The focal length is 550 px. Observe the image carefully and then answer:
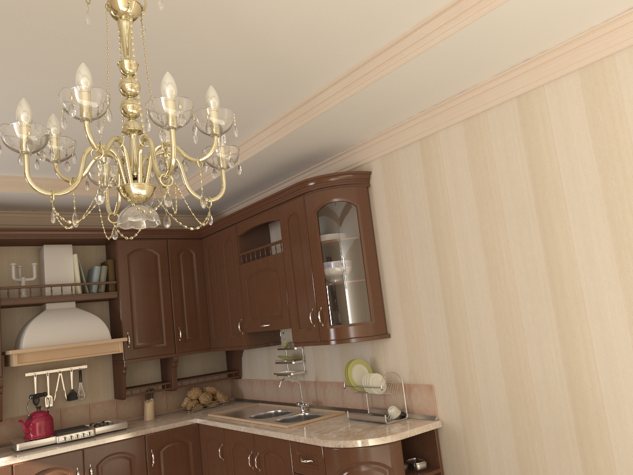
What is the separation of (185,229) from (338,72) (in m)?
2.37

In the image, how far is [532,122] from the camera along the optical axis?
8.31ft

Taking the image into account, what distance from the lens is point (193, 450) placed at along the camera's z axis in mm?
3970

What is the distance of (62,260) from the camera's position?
161 inches

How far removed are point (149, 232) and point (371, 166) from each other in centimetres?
198

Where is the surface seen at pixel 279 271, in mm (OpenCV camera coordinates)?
(-252, 231, 3689)

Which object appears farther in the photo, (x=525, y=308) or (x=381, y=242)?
(x=381, y=242)

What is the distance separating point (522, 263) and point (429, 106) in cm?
97

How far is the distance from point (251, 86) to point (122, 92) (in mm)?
1415

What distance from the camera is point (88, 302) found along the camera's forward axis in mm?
4265

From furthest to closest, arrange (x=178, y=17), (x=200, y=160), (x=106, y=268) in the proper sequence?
(x=106, y=268) → (x=178, y=17) → (x=200, y=160)

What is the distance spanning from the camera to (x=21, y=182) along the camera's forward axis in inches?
143

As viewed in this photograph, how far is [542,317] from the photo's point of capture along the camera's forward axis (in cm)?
250

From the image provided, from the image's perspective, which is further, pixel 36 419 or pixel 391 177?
pixel 36 419

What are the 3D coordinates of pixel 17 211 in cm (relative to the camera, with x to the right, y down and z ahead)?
(-223, -20, 409)

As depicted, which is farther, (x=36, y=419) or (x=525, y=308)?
(x=36, y=419)

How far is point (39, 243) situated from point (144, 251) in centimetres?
75

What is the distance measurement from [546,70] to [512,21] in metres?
0.43

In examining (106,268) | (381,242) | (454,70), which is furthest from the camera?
(106,268)

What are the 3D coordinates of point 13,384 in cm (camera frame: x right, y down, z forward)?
(-216, 105, 391)

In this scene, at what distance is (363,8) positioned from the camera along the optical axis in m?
2.11

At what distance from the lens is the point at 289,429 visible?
126 inches

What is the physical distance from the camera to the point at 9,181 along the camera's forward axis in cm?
359
